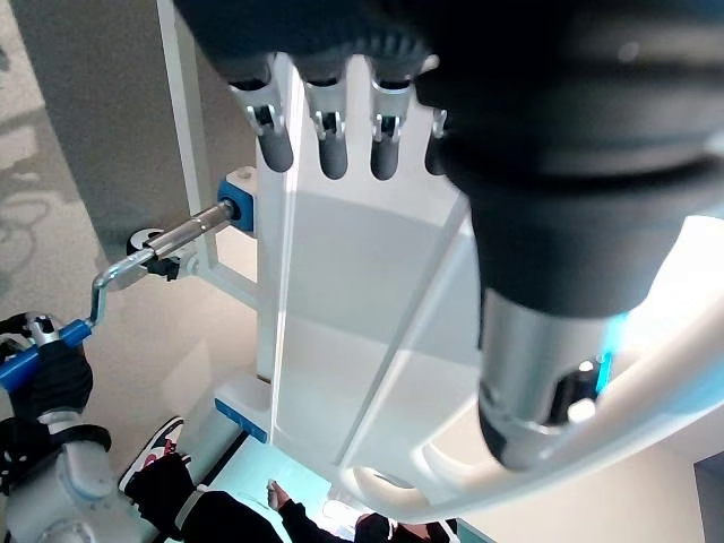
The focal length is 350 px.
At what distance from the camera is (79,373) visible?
328 mm

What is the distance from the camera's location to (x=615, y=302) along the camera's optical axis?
0.061m

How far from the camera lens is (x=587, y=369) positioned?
0.072 m

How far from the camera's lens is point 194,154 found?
51.6 cm

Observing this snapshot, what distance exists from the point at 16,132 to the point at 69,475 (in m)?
0.458

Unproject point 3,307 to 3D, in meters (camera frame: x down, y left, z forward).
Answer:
(0.025, 0.562, 0.537)

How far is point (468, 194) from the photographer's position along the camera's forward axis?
0.062 m

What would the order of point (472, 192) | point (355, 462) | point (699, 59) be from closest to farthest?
point (699, 59) → point (472, 192) → point (355, 462)

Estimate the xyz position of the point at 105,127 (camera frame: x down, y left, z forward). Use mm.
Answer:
(-249, 400, 535)

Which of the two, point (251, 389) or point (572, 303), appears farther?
point (251, 389)

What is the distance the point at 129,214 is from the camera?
0.630 metres

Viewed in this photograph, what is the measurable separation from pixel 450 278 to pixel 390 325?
68 millimetres

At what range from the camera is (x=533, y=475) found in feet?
0.938

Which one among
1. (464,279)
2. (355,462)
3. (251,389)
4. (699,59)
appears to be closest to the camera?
(699,59)

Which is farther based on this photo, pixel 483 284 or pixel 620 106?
pixel 483 284

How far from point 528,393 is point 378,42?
0.256 ft

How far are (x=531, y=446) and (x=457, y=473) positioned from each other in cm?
30.7

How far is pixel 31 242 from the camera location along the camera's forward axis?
1.728 feet

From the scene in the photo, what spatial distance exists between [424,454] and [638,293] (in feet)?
1.103

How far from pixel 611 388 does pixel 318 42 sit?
0.880 feet

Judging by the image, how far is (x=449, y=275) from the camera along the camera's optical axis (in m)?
0.226

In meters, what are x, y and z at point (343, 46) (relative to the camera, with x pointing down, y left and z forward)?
(-0.047, 0.005, 0.068)

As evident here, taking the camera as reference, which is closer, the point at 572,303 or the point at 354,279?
the point at 572,303
